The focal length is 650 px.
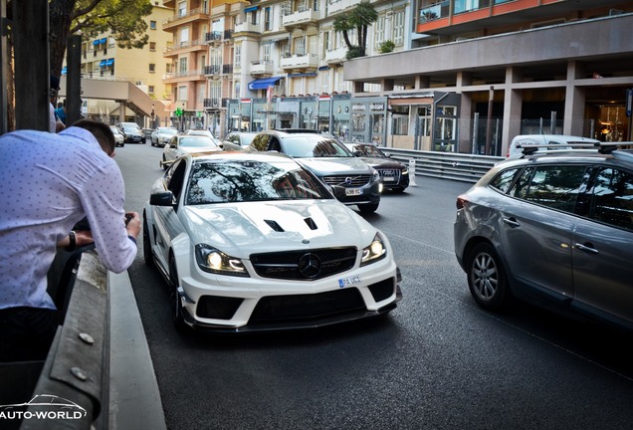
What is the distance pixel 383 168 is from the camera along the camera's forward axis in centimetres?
1852

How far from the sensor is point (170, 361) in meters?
5.07

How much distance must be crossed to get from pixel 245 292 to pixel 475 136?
24.3 meters

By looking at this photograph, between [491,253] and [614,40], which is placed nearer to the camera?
[491,253]

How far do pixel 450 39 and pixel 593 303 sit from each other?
39.0m

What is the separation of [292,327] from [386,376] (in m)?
0.91

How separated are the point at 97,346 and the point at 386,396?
2672 millimetres

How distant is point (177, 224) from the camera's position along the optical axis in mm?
6293

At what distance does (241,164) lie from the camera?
7371mm

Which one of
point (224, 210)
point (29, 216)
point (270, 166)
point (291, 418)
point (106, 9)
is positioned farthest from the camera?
point (106, 9)

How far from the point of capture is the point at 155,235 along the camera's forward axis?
757 centimetres

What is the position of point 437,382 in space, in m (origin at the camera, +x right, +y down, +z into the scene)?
(0.88, 1.22, 4.74)

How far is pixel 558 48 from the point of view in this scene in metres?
28.9

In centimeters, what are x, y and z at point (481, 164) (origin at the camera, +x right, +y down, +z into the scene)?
(604, -184, 2384)

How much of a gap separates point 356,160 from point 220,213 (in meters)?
8.75

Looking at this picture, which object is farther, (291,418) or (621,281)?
(621,281)

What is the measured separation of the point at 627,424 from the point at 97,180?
3531mm

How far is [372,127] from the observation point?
35.2 m

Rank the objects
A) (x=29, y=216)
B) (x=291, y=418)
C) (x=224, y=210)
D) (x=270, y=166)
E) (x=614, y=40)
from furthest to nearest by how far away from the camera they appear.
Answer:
1. (x=614, y=40)
2. (x=270, y=166)
3. (x=224, y=210)
4. (x=291, y=418)
5. (x=29, y=216)

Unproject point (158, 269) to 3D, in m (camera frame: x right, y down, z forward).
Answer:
(-1.88, 0.65, 7.74)

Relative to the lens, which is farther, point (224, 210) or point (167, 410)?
point (224, 210)

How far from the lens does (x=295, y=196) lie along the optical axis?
22.7 feet

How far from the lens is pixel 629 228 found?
5.00m
